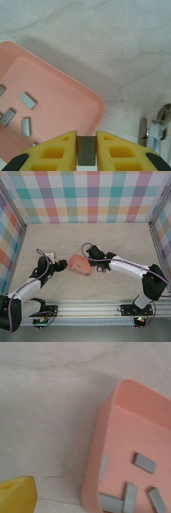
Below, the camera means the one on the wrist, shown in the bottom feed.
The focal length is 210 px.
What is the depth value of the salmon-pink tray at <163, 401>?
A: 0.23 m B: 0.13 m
A: 0.23 m
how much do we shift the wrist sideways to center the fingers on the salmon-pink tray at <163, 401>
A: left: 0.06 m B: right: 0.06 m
B: right: 0.06 m
